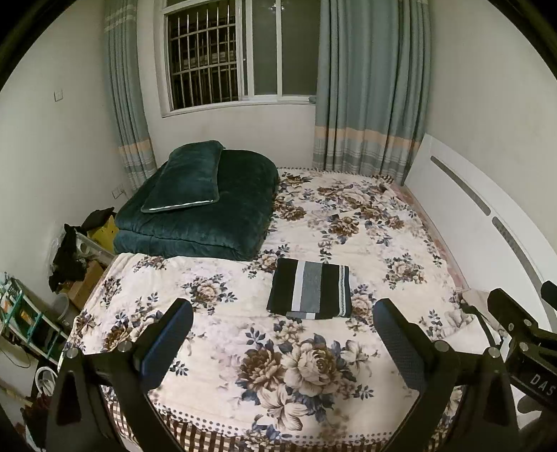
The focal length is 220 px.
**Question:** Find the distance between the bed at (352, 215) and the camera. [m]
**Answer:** Roughly 1.09m

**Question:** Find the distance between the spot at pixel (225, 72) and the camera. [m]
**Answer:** Roughly 1.44m

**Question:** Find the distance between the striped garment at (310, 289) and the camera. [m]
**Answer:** Roughly 0.73m

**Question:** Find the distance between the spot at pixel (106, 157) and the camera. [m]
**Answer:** Roughly 1.47m

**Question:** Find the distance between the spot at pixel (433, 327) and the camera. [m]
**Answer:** Roughly 0.60m

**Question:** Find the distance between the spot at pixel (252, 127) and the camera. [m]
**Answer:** Roughly 1.56m

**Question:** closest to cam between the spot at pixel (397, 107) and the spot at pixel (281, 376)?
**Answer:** The spot at pixel (281, 376)

